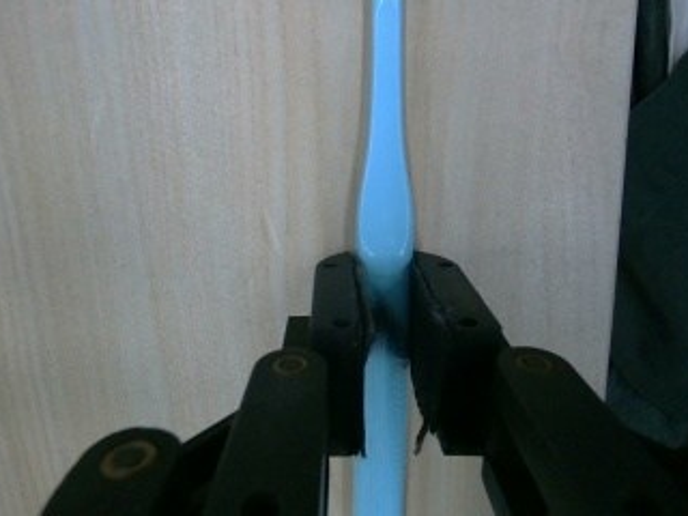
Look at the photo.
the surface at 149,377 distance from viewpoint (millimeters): 115
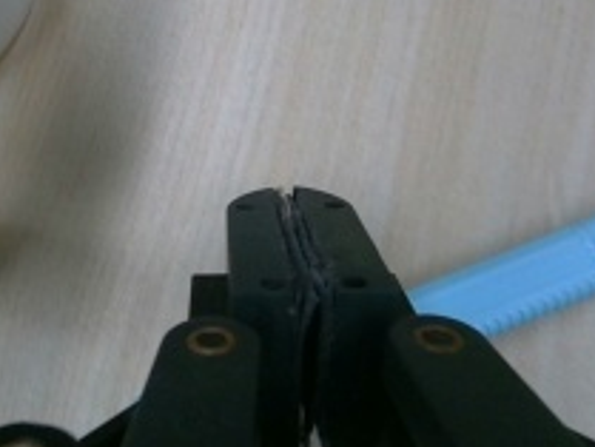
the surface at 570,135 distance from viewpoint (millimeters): 121
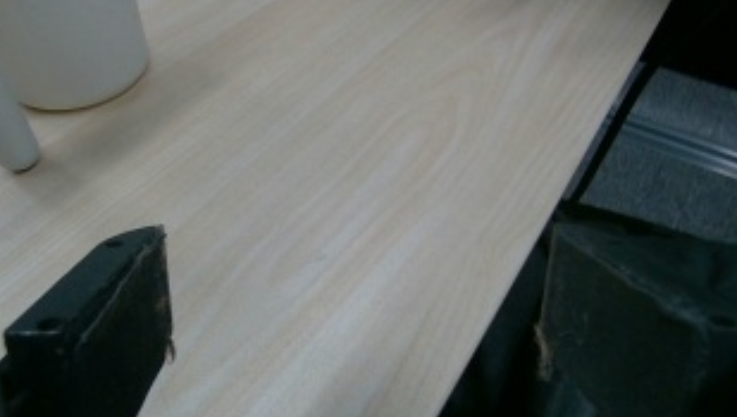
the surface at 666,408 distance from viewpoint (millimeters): 71
